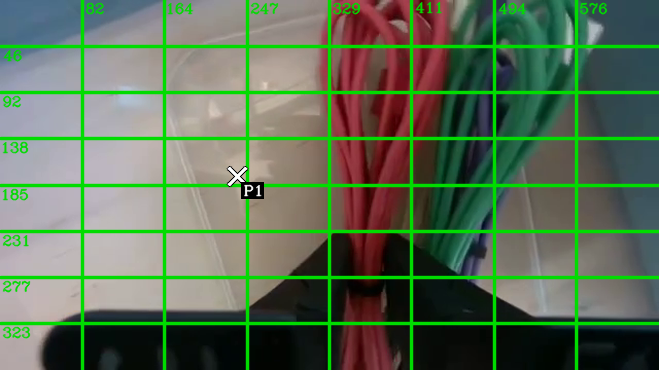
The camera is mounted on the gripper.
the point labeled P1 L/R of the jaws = left
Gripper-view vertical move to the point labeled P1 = up
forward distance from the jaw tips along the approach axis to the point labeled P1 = 1 cm
